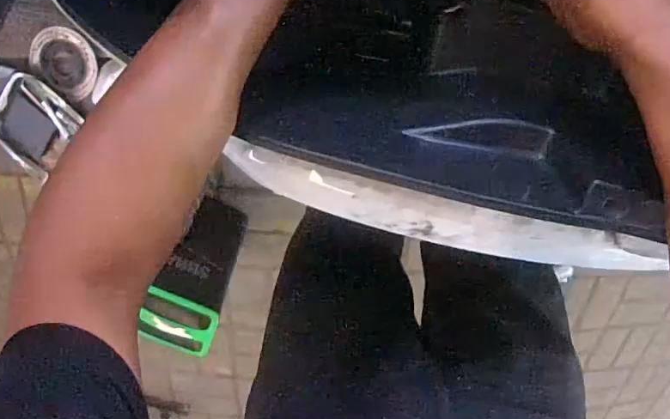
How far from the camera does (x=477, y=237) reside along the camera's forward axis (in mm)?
326

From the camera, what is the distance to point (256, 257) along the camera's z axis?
1448mm

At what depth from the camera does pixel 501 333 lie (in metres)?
0.548

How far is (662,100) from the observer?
0.687ft

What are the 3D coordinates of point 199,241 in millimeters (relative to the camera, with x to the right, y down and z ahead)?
(-252, 59, 954)

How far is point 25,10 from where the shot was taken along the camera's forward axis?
3.008 ft

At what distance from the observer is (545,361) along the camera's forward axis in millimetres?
526

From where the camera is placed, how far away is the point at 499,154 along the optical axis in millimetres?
310

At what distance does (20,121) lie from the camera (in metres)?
1.063

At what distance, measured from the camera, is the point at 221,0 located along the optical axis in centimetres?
27.0
